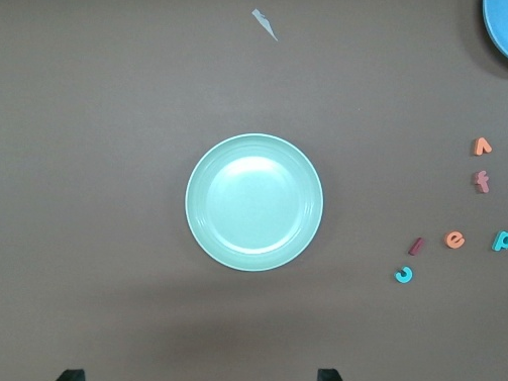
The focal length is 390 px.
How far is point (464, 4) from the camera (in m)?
0.557
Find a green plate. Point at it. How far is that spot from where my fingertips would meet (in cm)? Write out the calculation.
Where the fingertips would meet: pixel (202, 377), depth ≈ 16.4 cm
Green plate: pixel (255, 192), depth ≈ 57.9 cm
Ahead = object depth - fingertip depth = 57.9 - 16.4 = 41.5 cm
Right of the fingertips ≈ 5.1 cm
Down from the fingertips ≈ -11.7 cm
Total distance = √(ahead² + right² + down²) = √(41.5² + 5.1² + (-11.7)²) = 43.4 cm
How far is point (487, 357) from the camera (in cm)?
61.5
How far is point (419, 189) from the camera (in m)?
0.586
